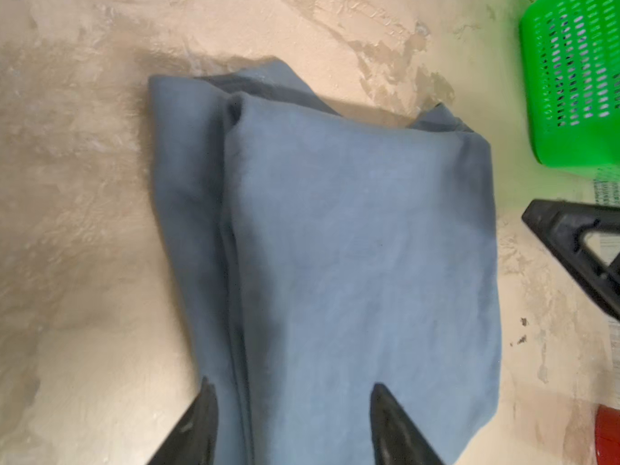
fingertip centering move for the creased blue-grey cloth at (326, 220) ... Right by 0.7 inches / up by 1.0 inches
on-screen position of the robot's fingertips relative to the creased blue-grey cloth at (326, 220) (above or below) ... Below
